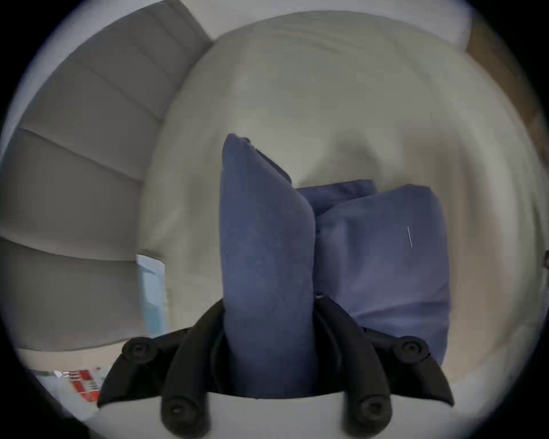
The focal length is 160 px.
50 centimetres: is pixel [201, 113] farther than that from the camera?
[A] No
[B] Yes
A
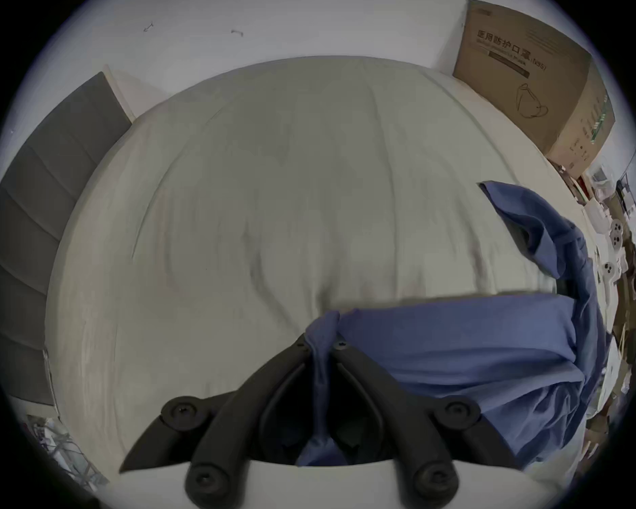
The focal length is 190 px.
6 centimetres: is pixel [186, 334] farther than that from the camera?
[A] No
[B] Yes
B
